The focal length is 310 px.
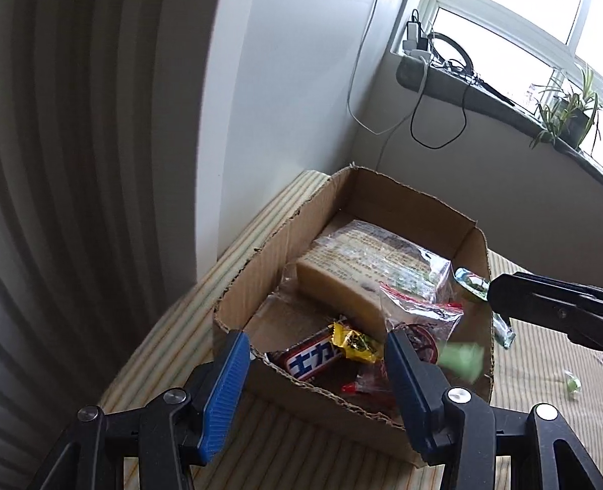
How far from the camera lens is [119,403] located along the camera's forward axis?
0.16 meters

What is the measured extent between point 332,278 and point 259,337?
68 millimetres

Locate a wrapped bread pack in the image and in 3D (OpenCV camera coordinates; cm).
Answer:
(348, 269), at (3.5, 1.8, 22.8)

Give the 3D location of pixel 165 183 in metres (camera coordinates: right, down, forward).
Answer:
(-0.092, -0.042, 0.193)

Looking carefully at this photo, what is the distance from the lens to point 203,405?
0.07 metres

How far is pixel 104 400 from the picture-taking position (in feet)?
0.52

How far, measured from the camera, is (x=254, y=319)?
8.76 inches

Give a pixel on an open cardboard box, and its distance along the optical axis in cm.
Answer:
(252, 269), 19.3 cm

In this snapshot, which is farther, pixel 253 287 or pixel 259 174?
pixel 259 174

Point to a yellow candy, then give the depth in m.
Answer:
(356, 345), 0.188 m

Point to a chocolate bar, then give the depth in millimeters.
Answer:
[313, 360], 186 millimeters

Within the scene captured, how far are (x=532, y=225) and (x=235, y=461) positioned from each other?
868 mm

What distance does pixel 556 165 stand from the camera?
0.57 metres

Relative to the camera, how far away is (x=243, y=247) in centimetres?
29.8

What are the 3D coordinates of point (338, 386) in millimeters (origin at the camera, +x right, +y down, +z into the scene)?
(23, 92, 185)

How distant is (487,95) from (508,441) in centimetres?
76.9

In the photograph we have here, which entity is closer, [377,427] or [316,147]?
[377,427]

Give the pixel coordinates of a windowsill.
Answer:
(499, 98)

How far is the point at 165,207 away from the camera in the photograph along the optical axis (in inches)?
8.09

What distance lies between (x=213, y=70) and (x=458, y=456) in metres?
0.19

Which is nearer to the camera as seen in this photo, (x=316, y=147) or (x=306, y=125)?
(x=306, y=125)

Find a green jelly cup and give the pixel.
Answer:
(472, 284)

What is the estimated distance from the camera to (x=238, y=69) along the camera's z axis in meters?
0.18
